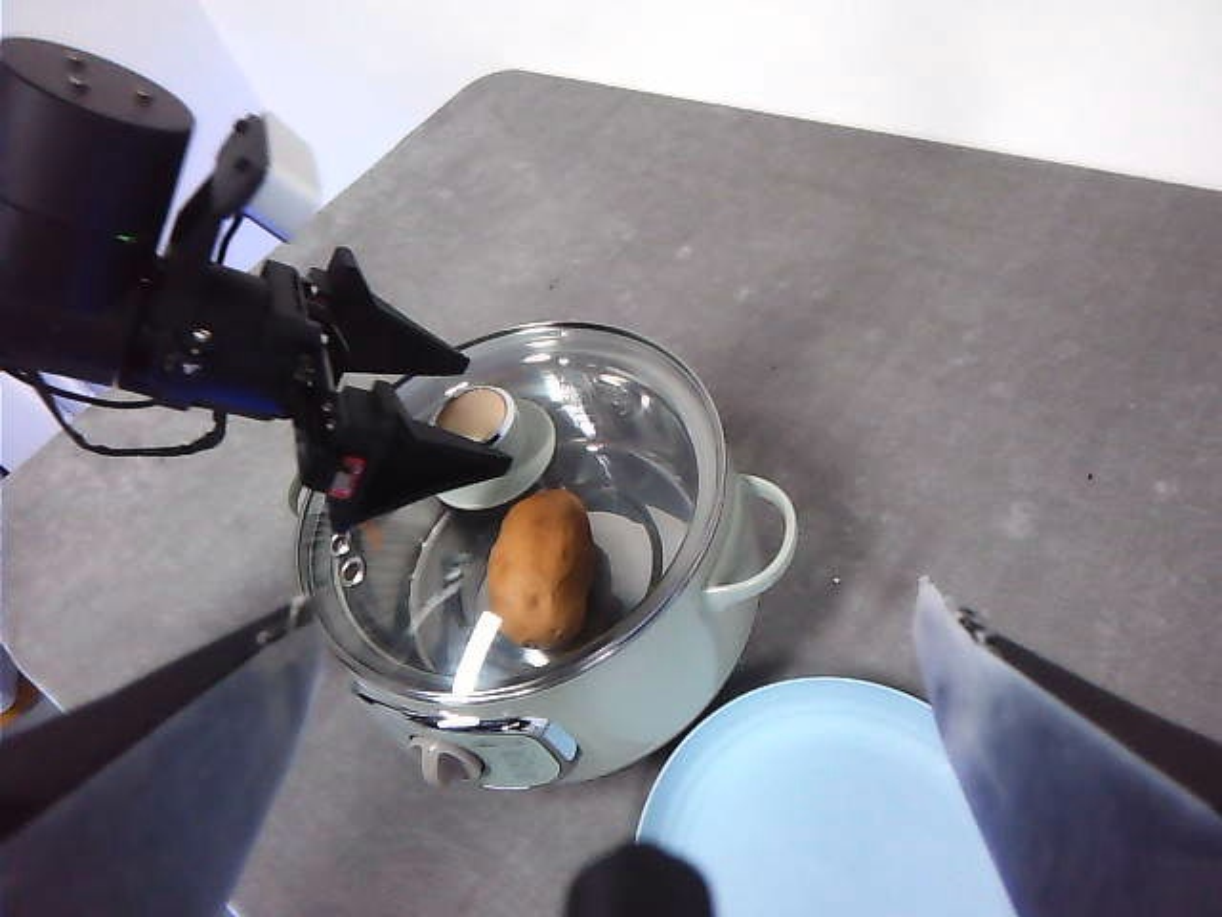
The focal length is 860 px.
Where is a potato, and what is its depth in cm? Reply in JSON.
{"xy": [543, 562], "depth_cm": 46.6}
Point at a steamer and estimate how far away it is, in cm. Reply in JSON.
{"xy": [650, 669], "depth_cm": 41.9}
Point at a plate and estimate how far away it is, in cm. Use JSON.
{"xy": [820, 805], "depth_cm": 45.6}
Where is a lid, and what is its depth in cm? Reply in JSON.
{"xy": [631, 428], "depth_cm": 52.9}
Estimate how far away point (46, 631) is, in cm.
66.6
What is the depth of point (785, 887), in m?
0.438
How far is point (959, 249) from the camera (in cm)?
68.0
